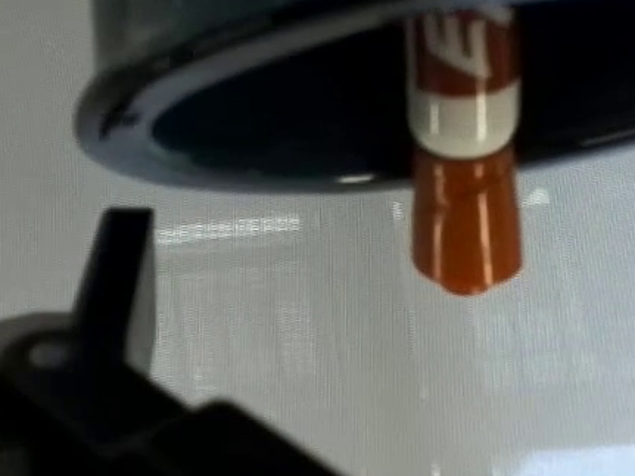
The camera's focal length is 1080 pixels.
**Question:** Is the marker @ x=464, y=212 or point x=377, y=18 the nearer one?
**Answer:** Point x=377, y=18.

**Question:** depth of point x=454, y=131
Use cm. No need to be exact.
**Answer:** 16 centimeters.

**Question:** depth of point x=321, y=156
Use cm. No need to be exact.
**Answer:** 17 centimeters.

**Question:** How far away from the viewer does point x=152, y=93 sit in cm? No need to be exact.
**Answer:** 12 centimeters.

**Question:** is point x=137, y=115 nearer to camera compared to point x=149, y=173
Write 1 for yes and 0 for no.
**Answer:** 1

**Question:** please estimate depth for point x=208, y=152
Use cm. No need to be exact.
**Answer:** 16 centimeters.

